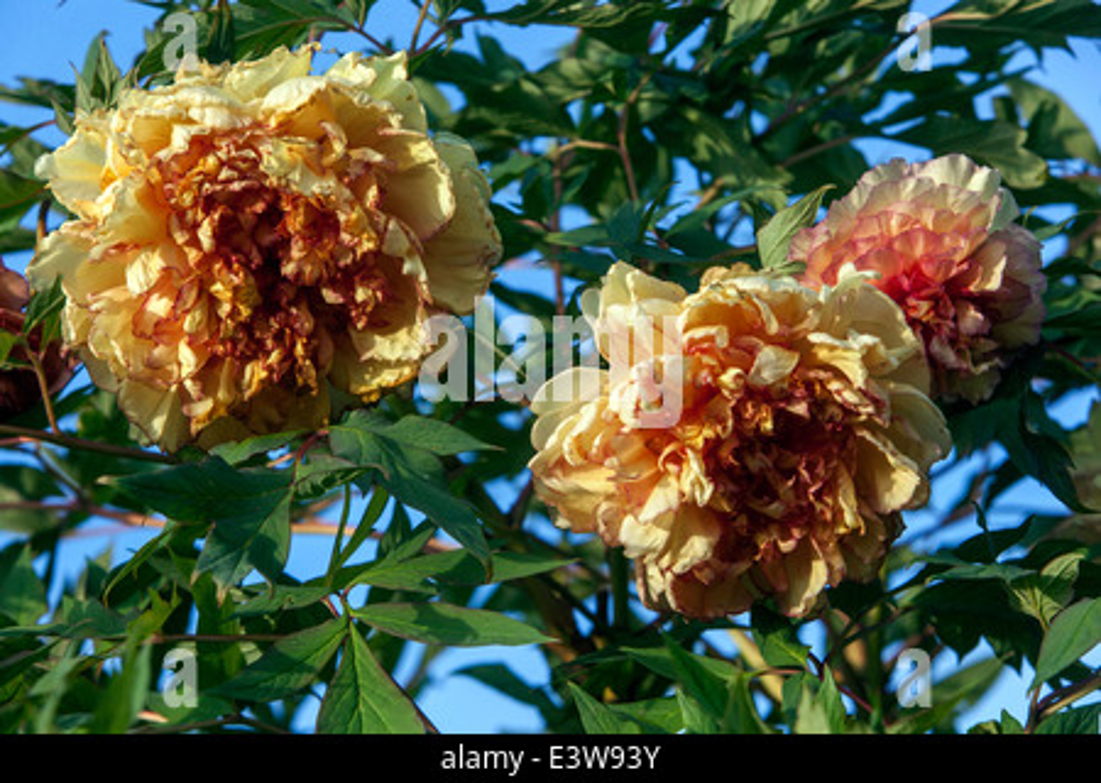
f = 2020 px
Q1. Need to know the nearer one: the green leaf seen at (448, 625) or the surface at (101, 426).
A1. The green leaf seen at (448, 625), by the look of it.

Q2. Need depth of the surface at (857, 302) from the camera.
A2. It's 73.2 cm away.

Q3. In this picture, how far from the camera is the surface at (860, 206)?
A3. Looks like 77.4 cm.

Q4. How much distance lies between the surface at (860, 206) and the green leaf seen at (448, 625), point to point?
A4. That's roughly 22.7 cm.

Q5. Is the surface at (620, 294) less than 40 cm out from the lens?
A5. no

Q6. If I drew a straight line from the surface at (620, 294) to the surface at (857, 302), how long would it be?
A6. Just about 8.6 cm.

